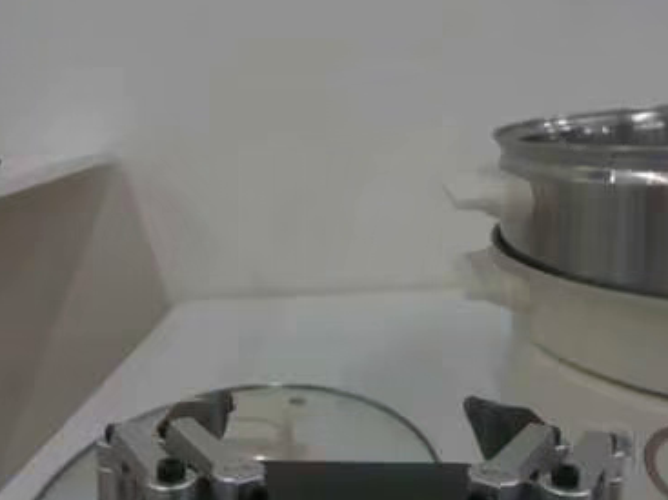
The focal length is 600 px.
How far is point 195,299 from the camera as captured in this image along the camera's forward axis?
80.8 cm

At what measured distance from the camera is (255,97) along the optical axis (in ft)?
2.417

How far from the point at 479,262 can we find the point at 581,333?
0.331 ft

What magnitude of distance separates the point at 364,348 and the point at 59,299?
1.582 ft

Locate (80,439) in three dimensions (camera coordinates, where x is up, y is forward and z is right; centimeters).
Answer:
(-16.9, 52.8, -22.6)

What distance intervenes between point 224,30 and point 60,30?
211 millimetres

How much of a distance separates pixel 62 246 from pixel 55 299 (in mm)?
82

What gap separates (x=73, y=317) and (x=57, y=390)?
0.421ft

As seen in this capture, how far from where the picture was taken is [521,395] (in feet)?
1.346

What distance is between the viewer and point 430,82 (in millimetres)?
705

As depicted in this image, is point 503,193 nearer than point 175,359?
Yes

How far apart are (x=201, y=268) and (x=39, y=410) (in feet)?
1.199

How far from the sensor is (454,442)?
458 mm

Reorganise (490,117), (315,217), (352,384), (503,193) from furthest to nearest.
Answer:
(315,217)
(490,117)
(352,384)
(503,193)

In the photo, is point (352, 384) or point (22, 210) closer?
point (352, 384)

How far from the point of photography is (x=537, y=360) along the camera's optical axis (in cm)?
38.7

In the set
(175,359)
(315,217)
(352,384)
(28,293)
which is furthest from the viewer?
(28,293)

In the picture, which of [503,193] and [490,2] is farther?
[490,2]

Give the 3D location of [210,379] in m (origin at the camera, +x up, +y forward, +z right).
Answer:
(-0.130, 0.601, -0.125)

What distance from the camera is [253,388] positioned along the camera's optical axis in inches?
22.05

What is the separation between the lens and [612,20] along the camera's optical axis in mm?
660

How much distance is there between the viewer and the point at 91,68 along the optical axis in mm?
752

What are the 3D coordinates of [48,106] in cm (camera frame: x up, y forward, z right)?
(18.6, 77.2, -37.1)
